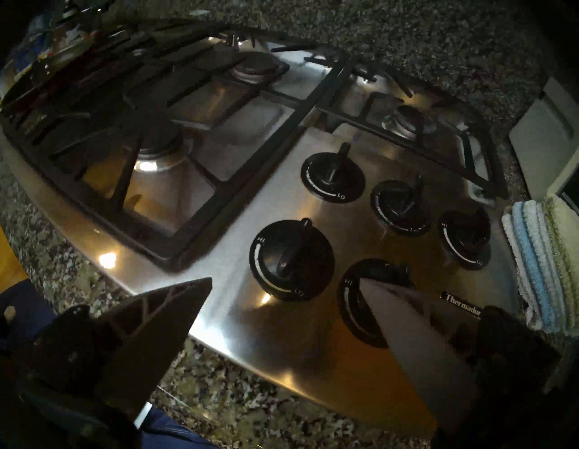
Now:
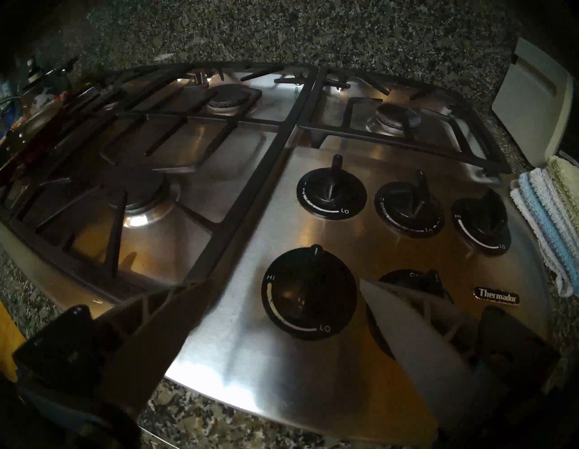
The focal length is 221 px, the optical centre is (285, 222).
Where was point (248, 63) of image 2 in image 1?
[282, 35]
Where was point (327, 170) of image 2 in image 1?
[333, 155]
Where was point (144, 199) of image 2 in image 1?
[157, 146]
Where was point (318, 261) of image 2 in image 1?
[305, 234]
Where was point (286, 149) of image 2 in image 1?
[300, 127]
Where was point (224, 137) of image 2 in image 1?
[244, 103]
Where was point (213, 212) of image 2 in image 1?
[220, 171]
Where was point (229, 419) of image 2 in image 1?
[198, 355]
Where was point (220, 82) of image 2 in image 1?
[250, 48]
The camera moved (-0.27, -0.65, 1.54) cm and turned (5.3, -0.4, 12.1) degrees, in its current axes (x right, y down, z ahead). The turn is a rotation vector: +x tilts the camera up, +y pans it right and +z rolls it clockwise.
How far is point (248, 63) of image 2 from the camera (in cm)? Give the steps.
Match in image 1: (282, 35)
Lens distortion: too large to triangulate
Depth ≈ 41.6 cm
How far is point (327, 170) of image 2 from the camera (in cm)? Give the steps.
Match in image 1: (333, 155)
Lens distortion: small
Without the rotation = (333, 155) rotated by (-5.3, 0.4, -12.1) degrees = (321, 168)
Parallax in x = 321 − 327 = -6 px, too small to triangulate
Depth ≈ 22.7 cm
